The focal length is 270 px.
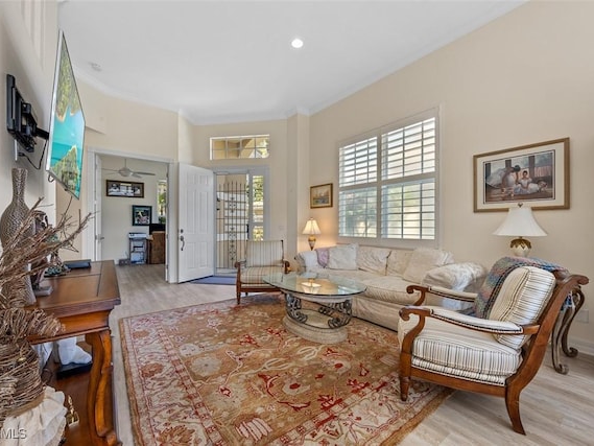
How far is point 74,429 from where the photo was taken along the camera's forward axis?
1338 mm

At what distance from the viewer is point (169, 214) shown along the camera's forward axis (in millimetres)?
5022

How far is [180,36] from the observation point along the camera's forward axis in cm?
316

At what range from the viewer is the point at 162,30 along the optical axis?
10.1 ft

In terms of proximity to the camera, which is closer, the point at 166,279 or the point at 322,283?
the point at 322,283

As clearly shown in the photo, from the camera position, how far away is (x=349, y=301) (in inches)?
108

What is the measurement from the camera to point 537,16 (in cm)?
269

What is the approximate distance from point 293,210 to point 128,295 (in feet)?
10.3

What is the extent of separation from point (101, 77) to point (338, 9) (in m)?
3.64

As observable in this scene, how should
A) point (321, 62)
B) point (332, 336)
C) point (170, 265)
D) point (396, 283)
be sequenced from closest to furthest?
point (332, 336) < point (396, 283) < point (321, 62) < point (170, 265)

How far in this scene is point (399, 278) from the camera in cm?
337

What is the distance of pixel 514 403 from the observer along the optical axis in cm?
152

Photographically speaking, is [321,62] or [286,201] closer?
[321,62]

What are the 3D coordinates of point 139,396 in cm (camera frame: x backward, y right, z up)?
(-173, -104, -114)

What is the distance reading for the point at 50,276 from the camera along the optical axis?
5.38 feet

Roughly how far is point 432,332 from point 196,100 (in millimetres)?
5031

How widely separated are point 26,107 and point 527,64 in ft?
13.4

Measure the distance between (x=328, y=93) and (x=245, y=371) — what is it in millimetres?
4378

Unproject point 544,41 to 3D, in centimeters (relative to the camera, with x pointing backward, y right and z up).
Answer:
(-265, 236, 174)

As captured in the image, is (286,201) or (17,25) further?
(286,201)

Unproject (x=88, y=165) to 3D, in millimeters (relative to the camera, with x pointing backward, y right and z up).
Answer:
(-4142, -3326, 911)

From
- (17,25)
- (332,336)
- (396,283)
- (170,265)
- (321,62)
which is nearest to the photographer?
(17,25)

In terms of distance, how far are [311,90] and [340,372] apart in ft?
13.8
